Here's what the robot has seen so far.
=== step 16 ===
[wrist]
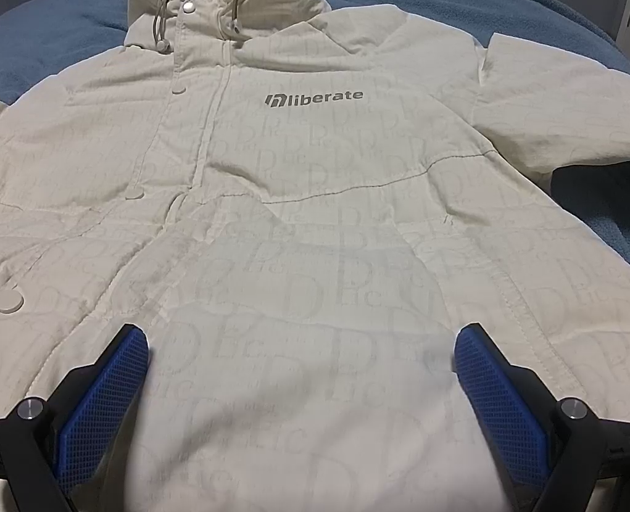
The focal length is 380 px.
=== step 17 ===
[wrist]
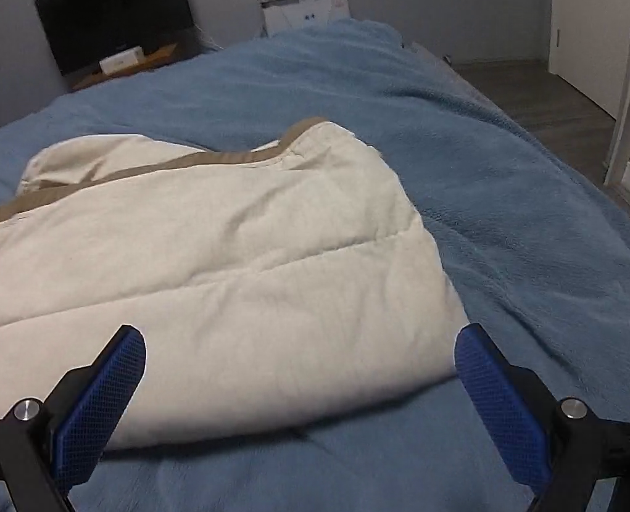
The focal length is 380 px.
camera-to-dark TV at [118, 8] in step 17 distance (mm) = 1236
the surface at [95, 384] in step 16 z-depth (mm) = 81
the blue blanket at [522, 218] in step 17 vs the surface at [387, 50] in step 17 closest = blue blanket at [522, 218] in step 17
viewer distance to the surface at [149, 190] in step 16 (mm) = 257
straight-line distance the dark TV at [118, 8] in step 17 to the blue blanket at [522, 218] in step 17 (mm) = 1747
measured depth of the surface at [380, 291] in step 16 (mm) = 147
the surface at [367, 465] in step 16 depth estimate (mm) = 91
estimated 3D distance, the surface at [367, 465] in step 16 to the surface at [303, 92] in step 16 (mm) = 290
